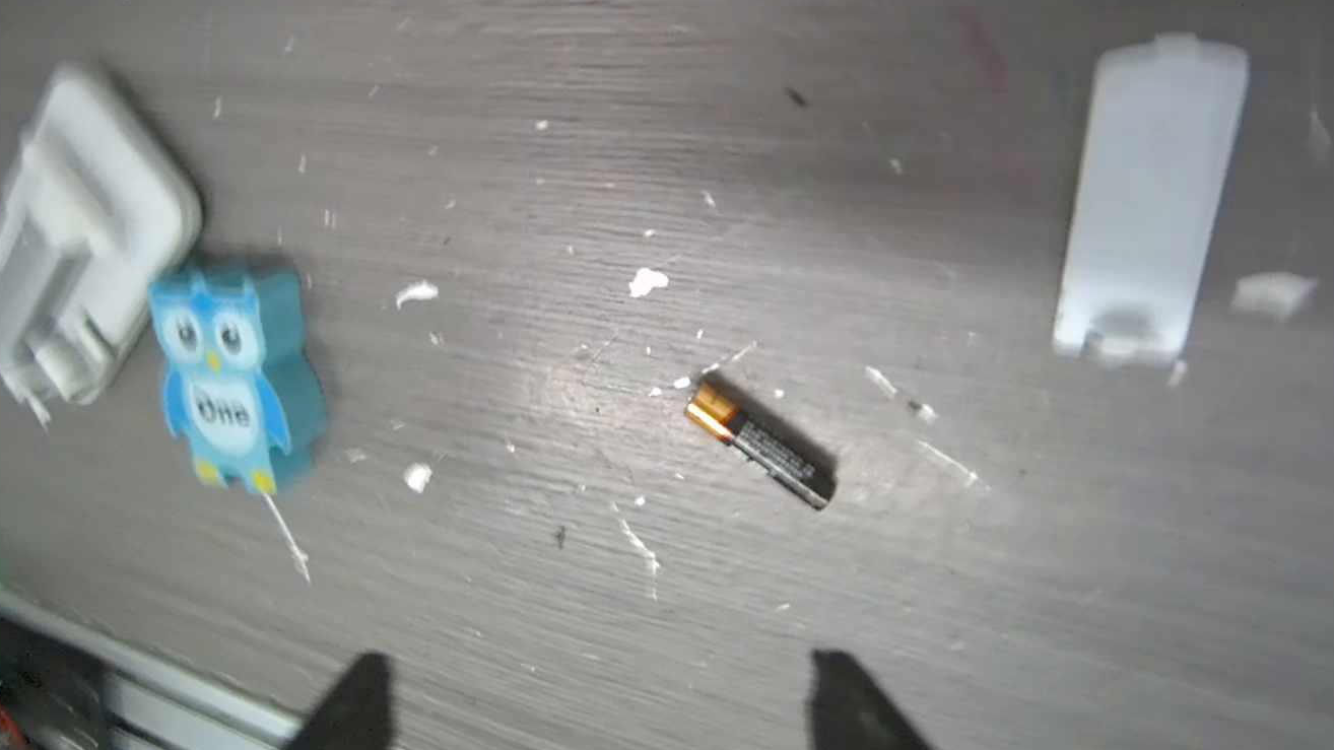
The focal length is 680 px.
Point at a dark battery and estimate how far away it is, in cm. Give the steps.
Location: (796, 465)
Edges: (696, 391), (832, 492)
Size in the image = sqrt((832 - 696)**2 + (492 - 391)**2) = 169 px
Physical size ~ 4.2 cm
Distance = focal length * physical size / size in the image = 680 * 4.2 / 169 = 16.9 cm
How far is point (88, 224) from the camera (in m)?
0.222
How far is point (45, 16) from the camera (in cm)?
23.9
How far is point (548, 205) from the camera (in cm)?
19.3
